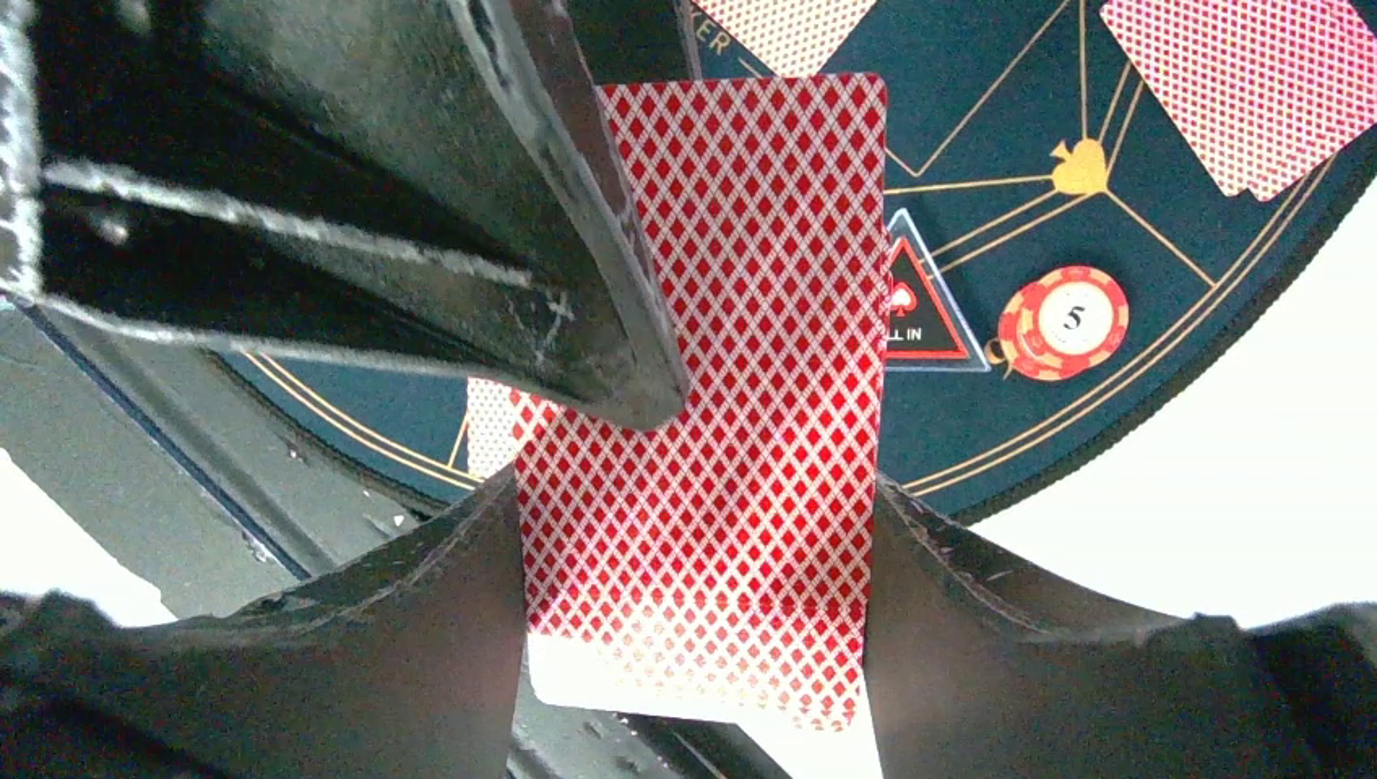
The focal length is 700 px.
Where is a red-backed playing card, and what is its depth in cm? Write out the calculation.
Location: (733, 327)
Endpoints: (680, 715), (720, 80)
Span in pixels = √((720 - 680)² + (715 - 80)²) = 636 px
Physical span ≈ 11.1 cm
Depth = focal length × physical span / span in pixels = 700 × 11.1 / 636 = 12.2 cm
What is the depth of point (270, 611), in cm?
7.5
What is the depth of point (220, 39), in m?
0.06
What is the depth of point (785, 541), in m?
0.12
